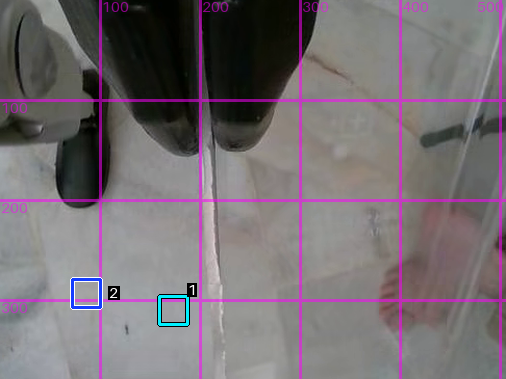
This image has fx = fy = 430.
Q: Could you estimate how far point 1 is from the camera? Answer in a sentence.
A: Point 1 is at a depth of 67.1 centimeters.
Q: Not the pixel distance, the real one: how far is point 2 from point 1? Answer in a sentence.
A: Taking depth into account, point 2 and point 1 are 13.3 centimeters apart.
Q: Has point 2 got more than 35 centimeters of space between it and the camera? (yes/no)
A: yes
